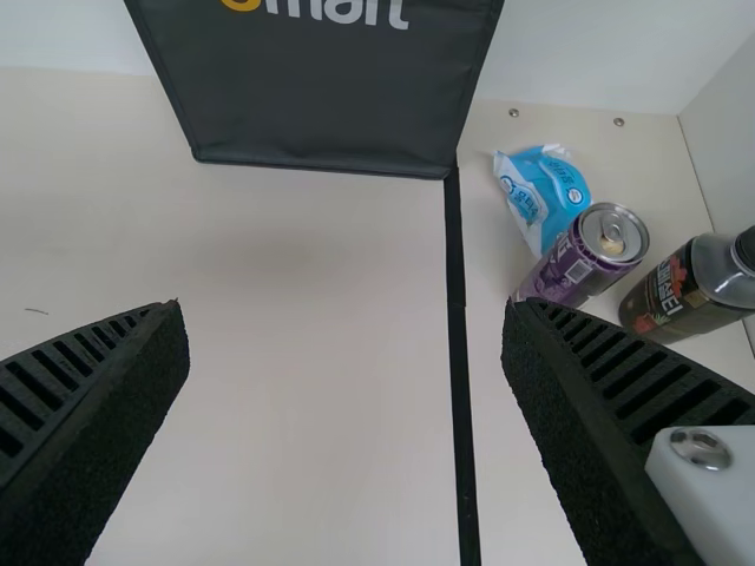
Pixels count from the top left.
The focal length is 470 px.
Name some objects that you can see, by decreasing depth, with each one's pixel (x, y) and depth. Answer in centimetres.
- blue white plastic packet: [544, 191], 47.3 cm
- black fabric bin: [366, 86], 42.5 cm
- dark plastic bottle: [707, 284], 36.4 cm
- purple soda can: [606, 241], 33.9 cm

